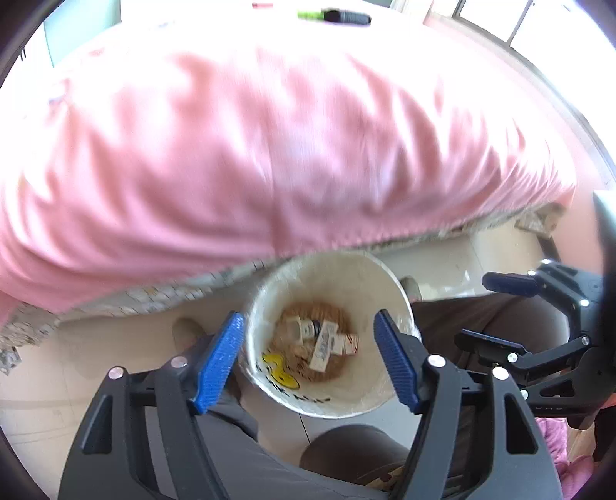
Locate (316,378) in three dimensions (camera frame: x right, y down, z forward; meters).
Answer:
(0.013, 0.277, 0.479)

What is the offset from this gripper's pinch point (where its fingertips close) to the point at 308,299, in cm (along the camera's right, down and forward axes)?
(-0.6, 6.6, 40.2)

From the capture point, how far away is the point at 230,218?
15.4 centimetres

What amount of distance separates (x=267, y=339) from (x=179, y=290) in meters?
0.203

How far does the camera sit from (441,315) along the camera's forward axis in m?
0.399

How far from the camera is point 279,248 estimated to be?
0.207 metres

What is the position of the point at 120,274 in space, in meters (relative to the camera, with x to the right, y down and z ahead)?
(-0.151, 0.015, 0.142)

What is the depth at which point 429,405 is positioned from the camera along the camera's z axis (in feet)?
0.181

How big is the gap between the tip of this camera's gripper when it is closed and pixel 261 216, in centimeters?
7.8

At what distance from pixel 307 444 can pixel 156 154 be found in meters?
0.655

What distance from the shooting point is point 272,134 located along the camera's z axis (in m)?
0.128

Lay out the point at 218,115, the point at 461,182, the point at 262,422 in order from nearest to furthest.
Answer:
the point at 218,115 < the point at 461,182 < the point at 262,422

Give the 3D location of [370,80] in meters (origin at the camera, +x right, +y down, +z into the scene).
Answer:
(0.044, -0.131, 0.136)

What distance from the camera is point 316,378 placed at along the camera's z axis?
479mm

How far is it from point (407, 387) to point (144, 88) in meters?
0.218

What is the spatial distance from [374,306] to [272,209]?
306 mm

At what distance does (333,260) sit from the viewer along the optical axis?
0.369 metres

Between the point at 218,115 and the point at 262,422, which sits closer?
the point at 218,115

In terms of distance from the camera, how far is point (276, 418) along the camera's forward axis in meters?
0.481

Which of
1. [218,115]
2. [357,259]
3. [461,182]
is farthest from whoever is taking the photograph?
[357,259]

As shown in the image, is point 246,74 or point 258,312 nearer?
point 246,74

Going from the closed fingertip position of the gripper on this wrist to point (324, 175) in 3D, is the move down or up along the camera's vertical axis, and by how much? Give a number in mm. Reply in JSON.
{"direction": "up", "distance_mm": 89}

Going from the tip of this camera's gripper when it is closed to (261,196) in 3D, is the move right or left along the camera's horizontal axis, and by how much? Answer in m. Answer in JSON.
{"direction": "left", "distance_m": 0.032}

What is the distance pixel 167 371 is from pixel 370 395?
11.58 inches

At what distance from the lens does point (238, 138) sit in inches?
4.80

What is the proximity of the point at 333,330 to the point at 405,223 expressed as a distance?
35.3 cm

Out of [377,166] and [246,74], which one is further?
[377,166]
